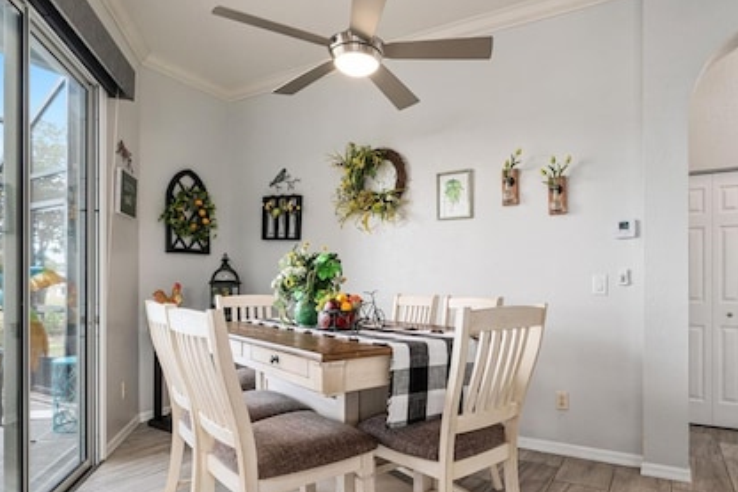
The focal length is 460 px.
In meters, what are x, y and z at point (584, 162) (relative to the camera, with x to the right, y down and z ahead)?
(1.33, -0.50, 2.77)

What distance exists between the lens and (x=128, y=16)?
330cm

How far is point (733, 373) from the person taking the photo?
304cm

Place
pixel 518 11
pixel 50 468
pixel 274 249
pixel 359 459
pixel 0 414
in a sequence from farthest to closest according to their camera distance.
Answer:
1. pixel 274 249
2. pixel 518 11
3. pixel 50 468
4. pixel 0 414
5. pixel 359 459

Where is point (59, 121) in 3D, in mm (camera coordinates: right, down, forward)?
(-1619, -639, 2707)

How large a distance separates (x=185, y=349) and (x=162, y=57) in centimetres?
313

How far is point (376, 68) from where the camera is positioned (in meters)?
2.14

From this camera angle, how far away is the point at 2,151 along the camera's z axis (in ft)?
6.63

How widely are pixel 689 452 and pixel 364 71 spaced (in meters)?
2.73

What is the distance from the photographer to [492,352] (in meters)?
1.43

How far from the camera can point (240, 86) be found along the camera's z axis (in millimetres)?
4375

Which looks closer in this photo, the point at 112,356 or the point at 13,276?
the point at 13,276

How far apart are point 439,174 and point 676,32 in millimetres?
1591

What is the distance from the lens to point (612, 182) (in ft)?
8.72

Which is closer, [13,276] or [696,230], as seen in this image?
[13,276]

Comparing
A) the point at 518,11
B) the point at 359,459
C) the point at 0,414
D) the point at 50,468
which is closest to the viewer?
the point at 359,459

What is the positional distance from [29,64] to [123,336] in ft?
5.86

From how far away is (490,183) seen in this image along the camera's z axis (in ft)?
10.2

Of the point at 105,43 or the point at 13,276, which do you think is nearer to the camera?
the point at 13,276

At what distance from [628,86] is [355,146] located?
195 centimetres

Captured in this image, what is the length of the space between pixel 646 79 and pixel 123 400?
3.83 metres

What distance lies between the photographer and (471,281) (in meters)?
3.15

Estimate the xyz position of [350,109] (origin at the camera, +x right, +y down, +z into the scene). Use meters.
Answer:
(-0.12, -1.07, 3.85)
